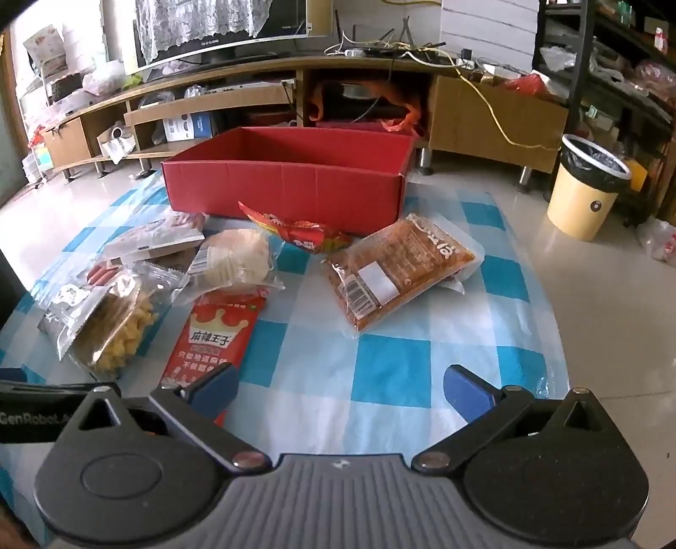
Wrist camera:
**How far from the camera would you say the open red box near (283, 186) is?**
11.6 inches

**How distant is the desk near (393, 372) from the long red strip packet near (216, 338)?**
5.2 inches

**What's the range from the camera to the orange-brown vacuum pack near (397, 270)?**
9.9 inches

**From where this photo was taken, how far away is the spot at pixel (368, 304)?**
9.6 inches

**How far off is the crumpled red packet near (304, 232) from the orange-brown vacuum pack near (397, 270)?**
3.2 inches

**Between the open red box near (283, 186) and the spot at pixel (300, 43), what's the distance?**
45.2 inches

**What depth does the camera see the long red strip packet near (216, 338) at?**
8.6 inches

